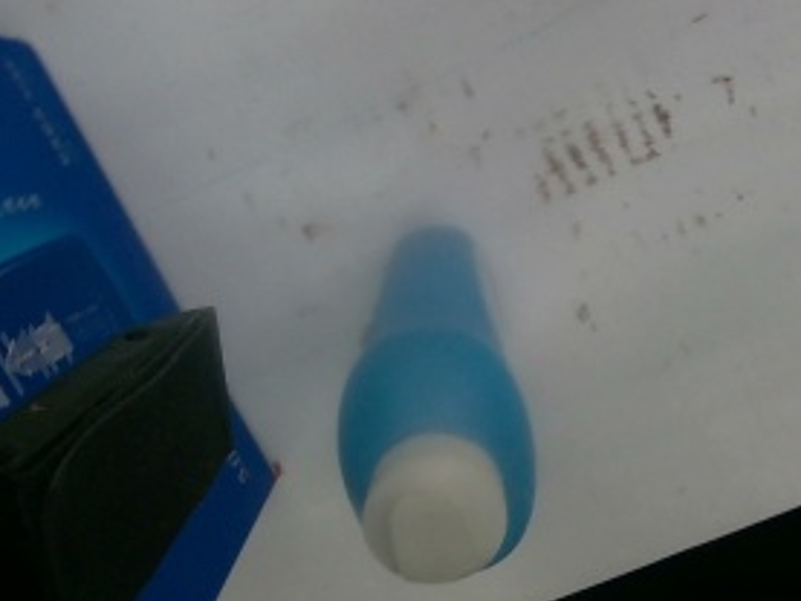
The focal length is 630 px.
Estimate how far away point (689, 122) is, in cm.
30.4
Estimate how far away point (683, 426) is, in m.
0.347
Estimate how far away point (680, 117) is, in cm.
30.3
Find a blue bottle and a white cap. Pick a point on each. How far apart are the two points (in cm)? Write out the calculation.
Blue bottle: at (435, 434), depth ≈ 14.9 cm
White cap: at (435, 498), depth ≈ 13.6 cm
Offset across the image ≈ 1.1 cm
Depth offset = 14.9 - 13.6 = 1.3 cm
Total distance = sqrt(offset across the image^2 + depth offset^2) = sqrt(1.1^2 + 1.3^2) = 1.7 cm
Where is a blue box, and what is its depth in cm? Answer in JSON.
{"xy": [7, 267], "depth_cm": 21.7}
